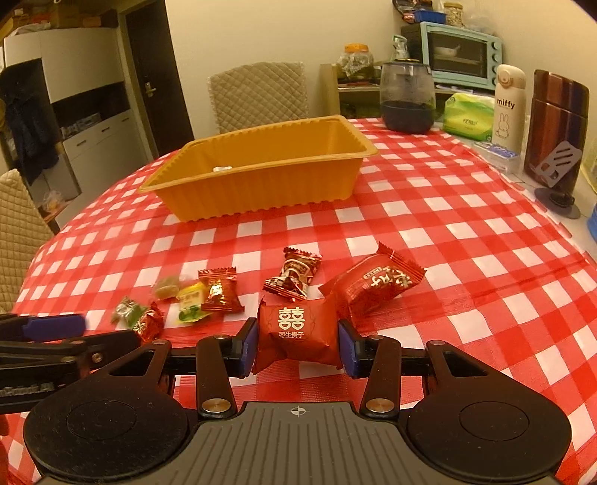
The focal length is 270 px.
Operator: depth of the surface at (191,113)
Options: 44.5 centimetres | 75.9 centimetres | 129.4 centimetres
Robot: 129.4 centimetres
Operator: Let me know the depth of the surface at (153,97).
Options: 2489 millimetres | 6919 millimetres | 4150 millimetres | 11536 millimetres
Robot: 2489 millimetres
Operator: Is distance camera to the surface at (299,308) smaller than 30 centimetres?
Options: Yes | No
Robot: Yes
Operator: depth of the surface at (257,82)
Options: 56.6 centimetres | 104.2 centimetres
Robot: 104.2 centimetres
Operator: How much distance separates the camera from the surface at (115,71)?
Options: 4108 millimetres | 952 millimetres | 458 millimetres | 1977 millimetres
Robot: 1977 millimetres
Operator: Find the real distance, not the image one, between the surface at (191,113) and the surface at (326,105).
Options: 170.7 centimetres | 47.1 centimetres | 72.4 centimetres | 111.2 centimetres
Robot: 72.4 centimetres
